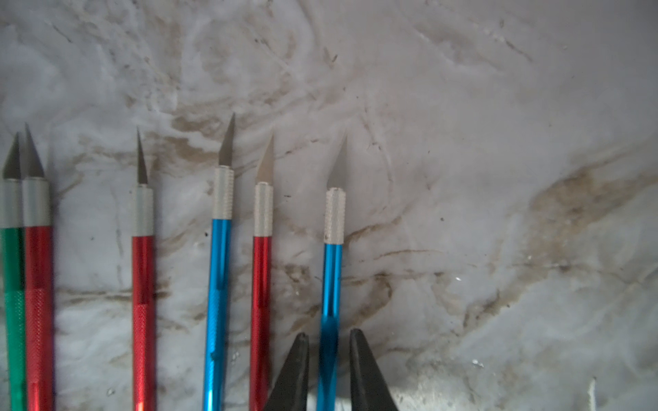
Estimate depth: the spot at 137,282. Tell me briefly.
Estimated at 100 mm.
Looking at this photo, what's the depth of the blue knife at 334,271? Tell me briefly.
It's about 94 mm away.
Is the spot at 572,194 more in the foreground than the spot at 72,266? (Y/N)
Y.
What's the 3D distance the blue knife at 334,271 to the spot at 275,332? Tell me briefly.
About 37 mm, straight-line.
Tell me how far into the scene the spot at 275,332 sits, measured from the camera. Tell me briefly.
100 mm or so.
